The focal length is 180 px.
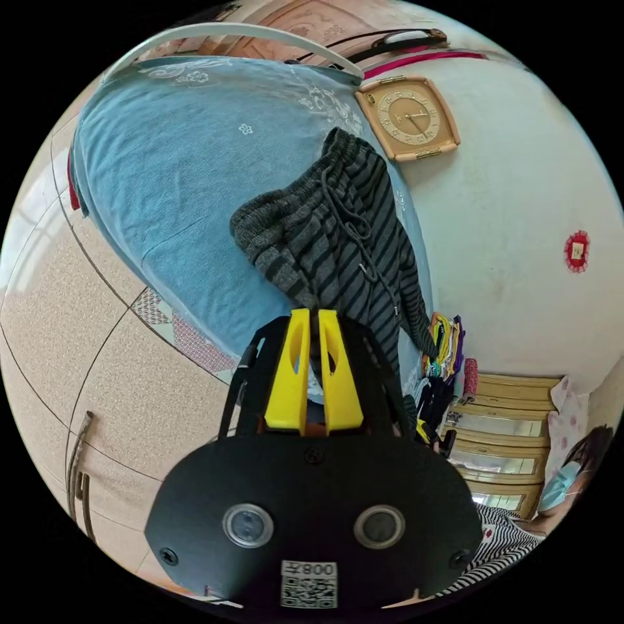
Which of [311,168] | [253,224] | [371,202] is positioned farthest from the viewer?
[371,202]

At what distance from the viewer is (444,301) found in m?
1.108

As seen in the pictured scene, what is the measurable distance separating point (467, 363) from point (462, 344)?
527mm

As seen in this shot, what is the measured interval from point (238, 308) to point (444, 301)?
135.8cm

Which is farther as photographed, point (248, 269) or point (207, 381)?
point (207, 381)

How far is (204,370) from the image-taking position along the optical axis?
0.647 m

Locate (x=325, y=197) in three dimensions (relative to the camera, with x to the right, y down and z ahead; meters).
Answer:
(0.017, -0.185, 0.246)

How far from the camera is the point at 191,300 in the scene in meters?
0.172

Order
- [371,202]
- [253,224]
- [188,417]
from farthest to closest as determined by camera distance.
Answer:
[188,417] → [371,202] → [253,224]

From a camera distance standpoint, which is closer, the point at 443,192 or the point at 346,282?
the point at 346,282

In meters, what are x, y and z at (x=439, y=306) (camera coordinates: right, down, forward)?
(0.916, -0.085, 1.166)

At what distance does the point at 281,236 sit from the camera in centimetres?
19.2

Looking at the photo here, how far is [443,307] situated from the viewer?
1151 millimetres

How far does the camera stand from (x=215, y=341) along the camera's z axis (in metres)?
0.205

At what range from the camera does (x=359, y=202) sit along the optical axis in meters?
0.313

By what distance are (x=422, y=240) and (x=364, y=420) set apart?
3.479 feet

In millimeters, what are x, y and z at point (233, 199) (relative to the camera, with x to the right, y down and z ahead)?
(-95, -138, 176)

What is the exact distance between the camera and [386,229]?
0.374m

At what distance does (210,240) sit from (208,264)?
0.025 m

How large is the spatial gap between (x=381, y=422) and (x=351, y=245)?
0.291 meters

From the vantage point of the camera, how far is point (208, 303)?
0.597ft

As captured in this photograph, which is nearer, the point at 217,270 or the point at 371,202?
the point at 217,270

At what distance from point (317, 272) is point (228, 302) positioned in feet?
0.374
